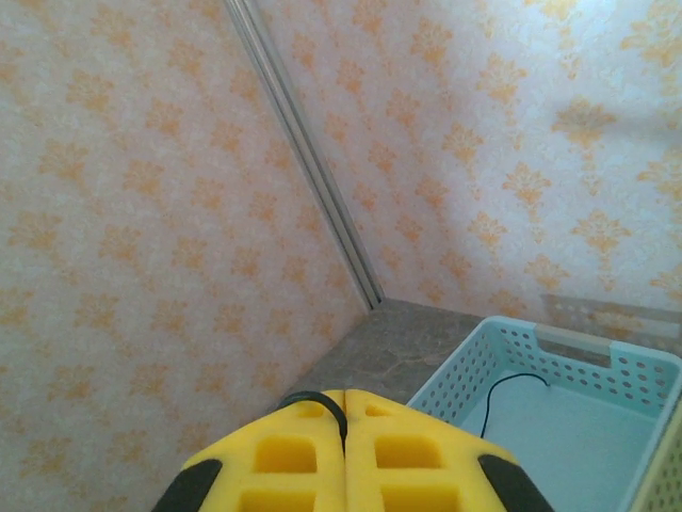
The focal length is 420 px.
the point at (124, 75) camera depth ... 0.55 meters.
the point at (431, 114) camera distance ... 0.53 meters.
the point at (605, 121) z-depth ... 0.39 meters.
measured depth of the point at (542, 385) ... 0.50 meters.
